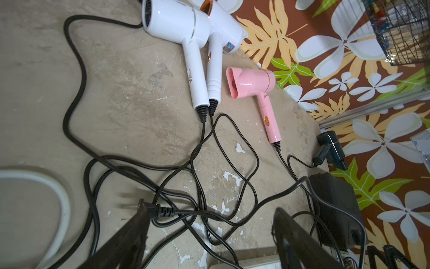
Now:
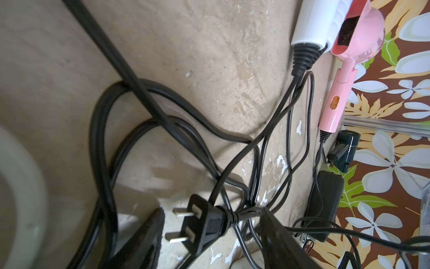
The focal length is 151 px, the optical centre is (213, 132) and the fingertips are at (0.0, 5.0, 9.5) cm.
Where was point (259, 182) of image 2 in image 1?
[204, 193]
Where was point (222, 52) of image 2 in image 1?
[143, 132]
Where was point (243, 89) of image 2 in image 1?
[165, 142]
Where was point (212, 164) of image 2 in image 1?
[153, 185]
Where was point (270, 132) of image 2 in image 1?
[196, 158]
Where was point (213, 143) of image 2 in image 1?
[151, 174]
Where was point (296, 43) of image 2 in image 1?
[195, 107]
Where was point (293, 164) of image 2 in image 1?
[248, 176]
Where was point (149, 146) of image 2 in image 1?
[112, 182]
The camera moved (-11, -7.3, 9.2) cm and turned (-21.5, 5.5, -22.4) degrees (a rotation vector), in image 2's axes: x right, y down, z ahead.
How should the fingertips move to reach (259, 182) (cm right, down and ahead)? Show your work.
Same point in image 1: (204, 193)
Lens distortion: small
Without the rotation = (204, 193) rotated by (21.5, -5.5, 22.4) degrees = (180, 125)
Parallax in x = 180 - 259 = -79 px
Pixels from centre = 180 - 213 = -33 px
Depth = (focal length * move right - pixels from centre * move ahead) / parallax = (151 * (-11) - (-33) * 9.2) / (-79) = (-1661 - (-303.6)) / (-79) = -1357.4 / (-79) = 17.2 cm
Right of the camera: about 5.2 cm
Down from the camera: about 5.4 cm
Offset = (right, down, depth) - fingertips = (5.2, 5.4, 17.2) - (0.0, 5.0, 9.5) = (5.2, 0.4, 7.7) cm
Would closing now pinch that exact spot? no
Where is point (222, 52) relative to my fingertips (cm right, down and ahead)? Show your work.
Same point in image 1: (143, 132)
Lens distortion: small
Without the rotation = (143, 132) rotated by (21.5, -5.5, 22.4) degrees = (134, 36)
Parallax in x = 134 - 222 = -88 px
Pixels from centre = 134 - 213 = -79 px
Depth = (focal length * move right - pixels from centre * move ahead) / parallax = (151 * (-11) - (-79) * 9.2) / (-88) = (-1661 - (-726.8)) / (-88) = -934.2 / (-88) = 10.6 cm
Right of the camera: about 0.6 cm
Down from the camera: about -5.2 cm
Offset = (right, down, depth) - fingertips = (0.6, -5.2, 10.6) - (0.0, 5.0, 9.5) = (0.6, -10.2, 1.1) cm
Would closing now pinch that exact spot? no
